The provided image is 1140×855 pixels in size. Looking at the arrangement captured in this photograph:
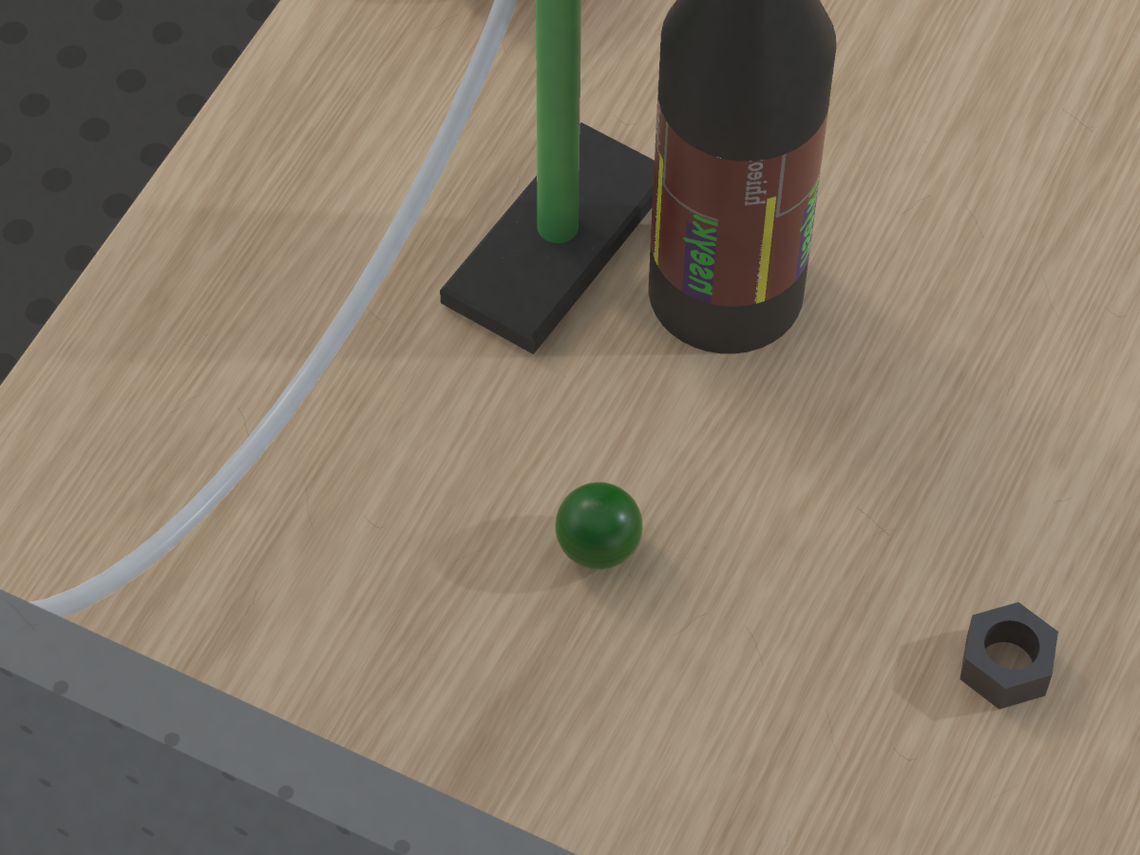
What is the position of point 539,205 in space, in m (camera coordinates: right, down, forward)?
(-0.015, -0.107, 1.345)

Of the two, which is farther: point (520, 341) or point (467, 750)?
point (520, 341)

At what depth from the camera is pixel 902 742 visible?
123.4 cm

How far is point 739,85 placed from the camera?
1182 millimetres

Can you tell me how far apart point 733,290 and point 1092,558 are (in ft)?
0.676

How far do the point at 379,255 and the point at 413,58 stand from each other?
0.276 m

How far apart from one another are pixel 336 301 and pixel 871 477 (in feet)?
0.896

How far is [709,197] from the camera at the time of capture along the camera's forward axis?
1245 millimetres

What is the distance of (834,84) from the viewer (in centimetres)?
143.5

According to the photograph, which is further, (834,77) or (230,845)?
(834,77)

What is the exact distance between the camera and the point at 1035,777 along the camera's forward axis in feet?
4.020

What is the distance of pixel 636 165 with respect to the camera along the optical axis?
1.387m

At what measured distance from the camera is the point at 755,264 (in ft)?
4.215

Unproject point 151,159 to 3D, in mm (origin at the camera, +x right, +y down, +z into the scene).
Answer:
(-351, -225, 2345)

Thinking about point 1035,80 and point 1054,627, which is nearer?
point 1054,627

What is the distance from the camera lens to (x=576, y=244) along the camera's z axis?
1361 millimetres

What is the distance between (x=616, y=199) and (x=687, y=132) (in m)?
0.161
